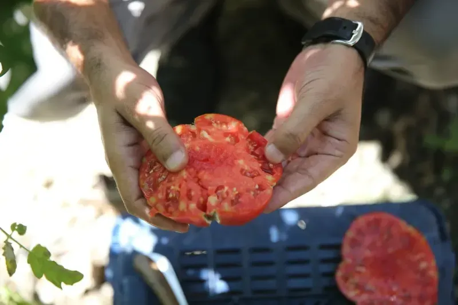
**How broad is the halved tomato seen at x=213, y=174, in mm? Digits only.**
106

**I'd like to know the width of the wristwatch. (in mm) Digits only.**
22

**Give me the longest visible dimension of the watch buckle. (in mm) Digits only.**
25

